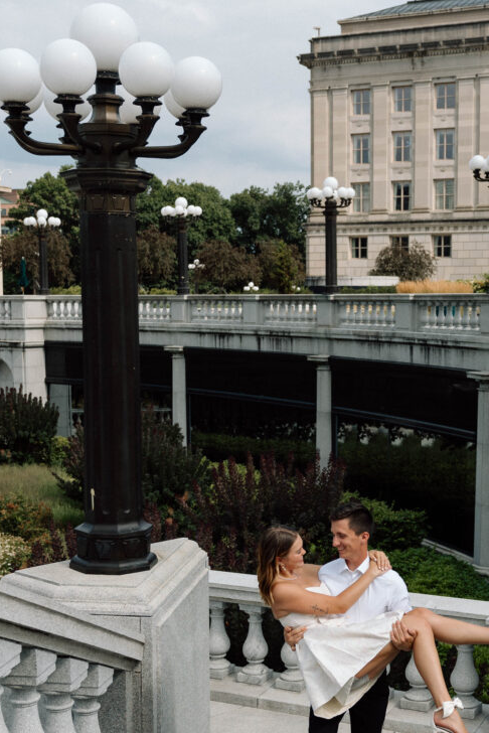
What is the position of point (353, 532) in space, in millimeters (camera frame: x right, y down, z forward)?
(583, 884, 5190)

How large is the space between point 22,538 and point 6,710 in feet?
52.0

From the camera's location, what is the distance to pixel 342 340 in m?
25.0

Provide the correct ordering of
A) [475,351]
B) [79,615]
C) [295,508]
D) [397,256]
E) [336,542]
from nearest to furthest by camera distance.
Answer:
[79,615], [336,542], [295,508], [475,351], [397,256]

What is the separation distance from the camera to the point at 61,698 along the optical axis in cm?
449

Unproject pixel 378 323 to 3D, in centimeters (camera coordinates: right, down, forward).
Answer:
(327, -104, 2385)

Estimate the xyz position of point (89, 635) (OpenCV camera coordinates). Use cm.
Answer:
(-72, 125, 453)

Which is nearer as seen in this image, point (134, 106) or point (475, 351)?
point (134, 106)

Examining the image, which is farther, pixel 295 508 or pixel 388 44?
pixel 388 44

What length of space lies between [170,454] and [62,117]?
1438cm

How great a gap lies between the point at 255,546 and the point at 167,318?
18929 millimetres

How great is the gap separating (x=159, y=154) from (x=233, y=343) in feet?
72.7

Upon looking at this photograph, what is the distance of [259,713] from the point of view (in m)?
7.97

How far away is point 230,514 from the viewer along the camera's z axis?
1390 centimetres

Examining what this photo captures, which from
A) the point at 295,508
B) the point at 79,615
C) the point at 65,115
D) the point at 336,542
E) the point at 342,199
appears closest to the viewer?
the point at 79,615

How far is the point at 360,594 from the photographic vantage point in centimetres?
498

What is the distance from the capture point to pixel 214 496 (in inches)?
599

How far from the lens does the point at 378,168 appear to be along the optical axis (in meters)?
73.2

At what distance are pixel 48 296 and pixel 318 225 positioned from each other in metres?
43.3

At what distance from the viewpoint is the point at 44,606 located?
13.6 feet

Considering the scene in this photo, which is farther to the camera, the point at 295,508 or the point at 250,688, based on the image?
the point at 295,508

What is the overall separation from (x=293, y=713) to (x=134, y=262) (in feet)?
13.5

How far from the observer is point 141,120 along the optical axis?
6.32m
